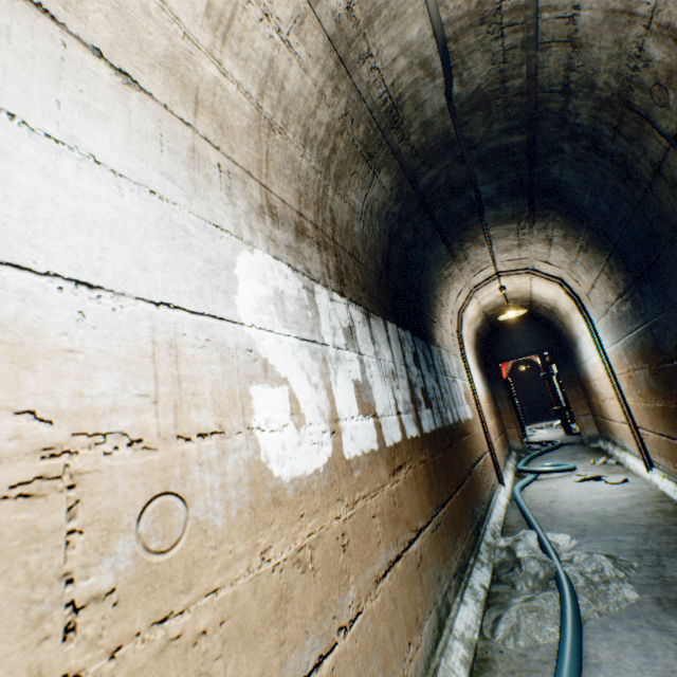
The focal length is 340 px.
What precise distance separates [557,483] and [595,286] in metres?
2.77

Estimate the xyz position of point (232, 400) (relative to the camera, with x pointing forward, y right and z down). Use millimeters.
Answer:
(957, -301, 175)

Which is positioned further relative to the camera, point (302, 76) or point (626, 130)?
point (626, 130)

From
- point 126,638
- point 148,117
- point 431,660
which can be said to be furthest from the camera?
point 431,660

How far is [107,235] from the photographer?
0.78m

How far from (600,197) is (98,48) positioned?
3.12 metres

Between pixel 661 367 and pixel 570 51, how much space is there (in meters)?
2.45

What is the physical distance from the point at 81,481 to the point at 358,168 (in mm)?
2112

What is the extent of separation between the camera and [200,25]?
46.2 inches

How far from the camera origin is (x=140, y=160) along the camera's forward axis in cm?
93

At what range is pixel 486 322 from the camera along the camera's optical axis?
728 centimetres

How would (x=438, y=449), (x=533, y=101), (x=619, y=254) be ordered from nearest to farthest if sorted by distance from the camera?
1. (x=533, y=101)
2. (x=438, y=449)
3. (x=619, y=254)

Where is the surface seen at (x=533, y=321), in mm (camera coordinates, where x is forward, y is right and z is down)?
(7898, 4554, -407)

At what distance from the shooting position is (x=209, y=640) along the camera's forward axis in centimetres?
71

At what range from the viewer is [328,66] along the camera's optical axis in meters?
1.65

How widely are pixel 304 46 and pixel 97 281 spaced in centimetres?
147

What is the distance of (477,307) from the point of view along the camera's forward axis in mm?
6102

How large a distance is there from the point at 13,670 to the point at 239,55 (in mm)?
1783

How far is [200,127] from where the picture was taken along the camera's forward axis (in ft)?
3.83

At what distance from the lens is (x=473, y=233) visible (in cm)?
380

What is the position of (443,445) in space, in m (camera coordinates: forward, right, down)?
(2.77, 0.86, 0.88)

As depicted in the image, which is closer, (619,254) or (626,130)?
(626,130)

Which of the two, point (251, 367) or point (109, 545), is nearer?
point (109, 545)
